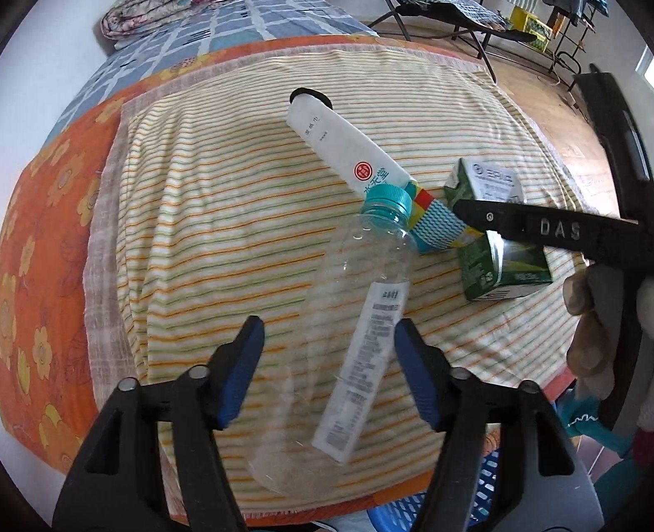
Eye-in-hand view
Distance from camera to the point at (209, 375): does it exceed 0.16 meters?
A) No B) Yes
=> A
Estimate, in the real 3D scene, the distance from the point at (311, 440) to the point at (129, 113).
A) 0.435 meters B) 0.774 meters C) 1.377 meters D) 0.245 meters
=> A
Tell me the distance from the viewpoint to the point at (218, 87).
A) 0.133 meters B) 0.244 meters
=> B
